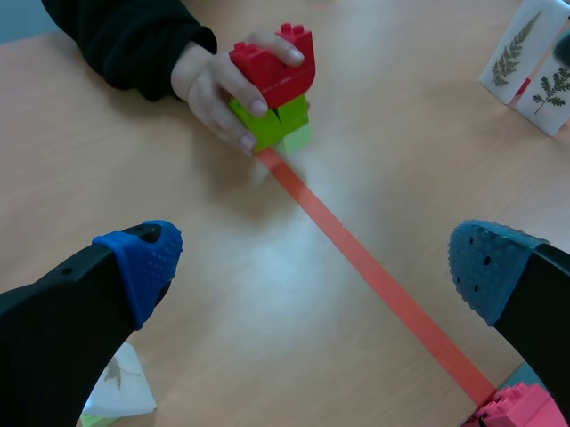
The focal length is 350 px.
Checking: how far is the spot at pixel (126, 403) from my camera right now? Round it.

approximately 8 in

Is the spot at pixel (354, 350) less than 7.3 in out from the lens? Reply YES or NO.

NO

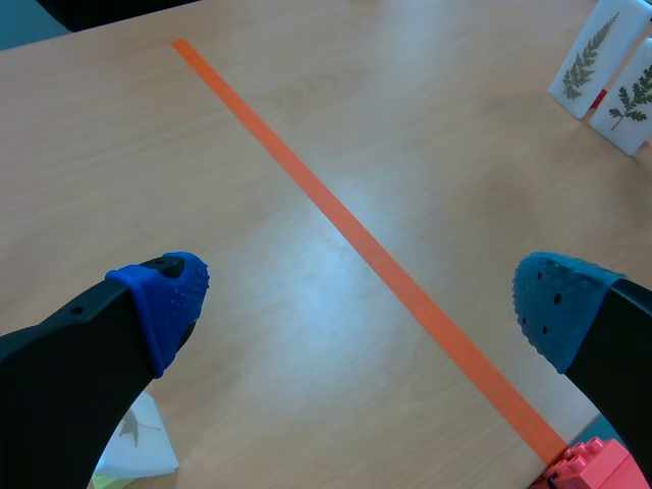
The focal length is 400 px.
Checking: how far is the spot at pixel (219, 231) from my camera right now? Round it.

approximately 13 in

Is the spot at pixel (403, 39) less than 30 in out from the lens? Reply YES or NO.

YES

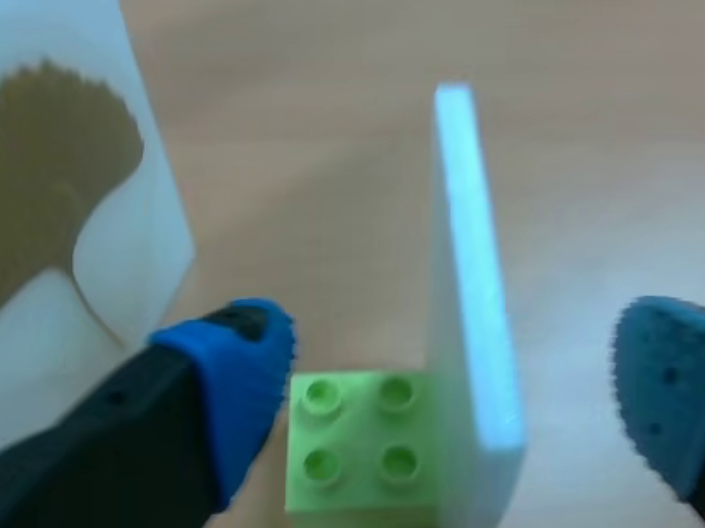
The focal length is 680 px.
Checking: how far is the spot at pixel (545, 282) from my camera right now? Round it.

approximately 8 in

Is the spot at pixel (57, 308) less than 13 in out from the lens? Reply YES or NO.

YES

